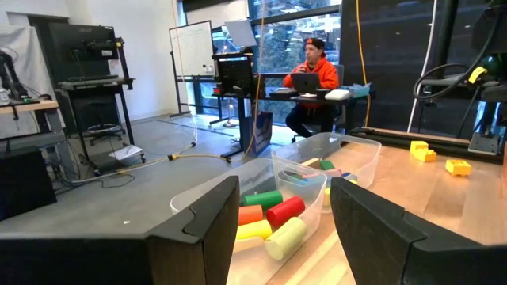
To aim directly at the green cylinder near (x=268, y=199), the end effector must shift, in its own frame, down.
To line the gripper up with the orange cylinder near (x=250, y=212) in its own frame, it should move 1.8 centimetres left and 16.7 centimetres down.
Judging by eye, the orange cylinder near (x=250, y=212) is 37.8 centimetres from the camera.
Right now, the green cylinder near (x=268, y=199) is 30.9 centimetres from the gripper tips.
